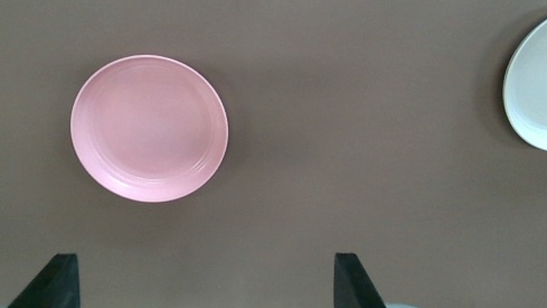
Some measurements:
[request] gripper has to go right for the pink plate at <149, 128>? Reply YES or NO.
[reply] NO
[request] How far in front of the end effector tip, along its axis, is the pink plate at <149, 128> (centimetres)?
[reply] 40.9
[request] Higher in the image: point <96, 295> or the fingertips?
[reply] the fingertips
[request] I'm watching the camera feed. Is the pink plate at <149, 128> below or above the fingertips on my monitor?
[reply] above
